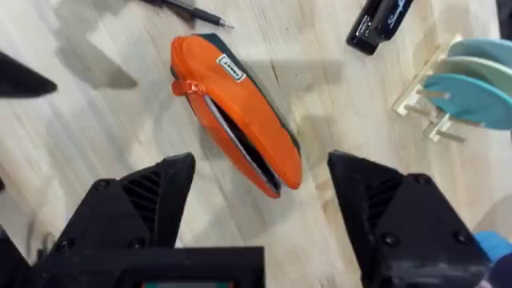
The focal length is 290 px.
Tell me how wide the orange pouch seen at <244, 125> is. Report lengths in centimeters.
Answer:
Maybe 8.3 cm.
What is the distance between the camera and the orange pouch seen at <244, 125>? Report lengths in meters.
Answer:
The orange pouch seen at <244, 125> sits about 0.315 m away.
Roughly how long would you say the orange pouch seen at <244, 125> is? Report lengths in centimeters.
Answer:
Approximately 22.6 cm.
